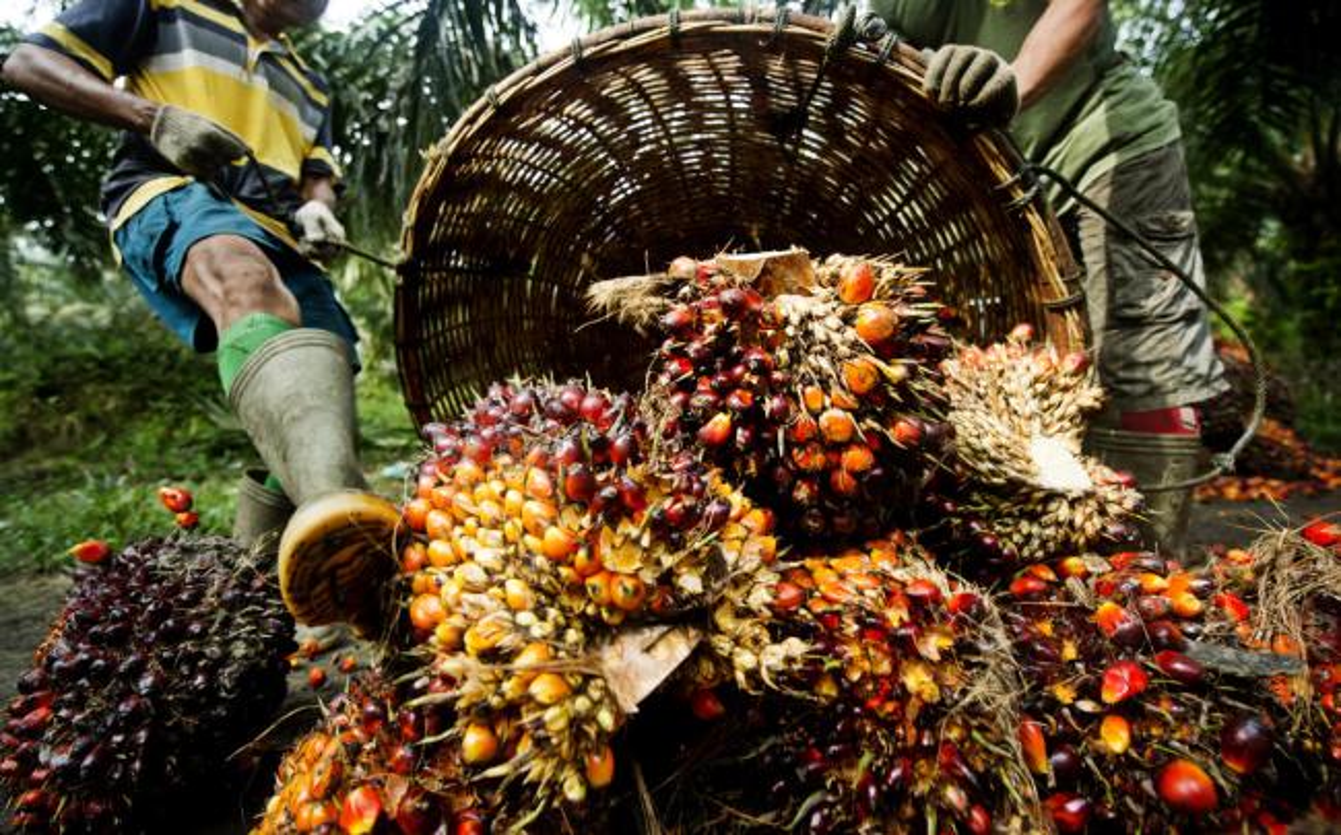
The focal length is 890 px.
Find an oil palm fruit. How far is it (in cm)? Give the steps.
Pixel: (555, 578)
Opposite edges: (498, 809), (605, 392)
Size in the image = sqrt((605 - 498)^2 + (809 - 392)^2) = 431 px
Real size: about 36.0 cm
Distance from the camera = focal length * real size / size in the image = 890 * 36.0 / 431 = 74.3 cm
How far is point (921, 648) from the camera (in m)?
0.844
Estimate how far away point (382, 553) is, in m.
0.840
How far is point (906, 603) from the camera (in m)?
0.878
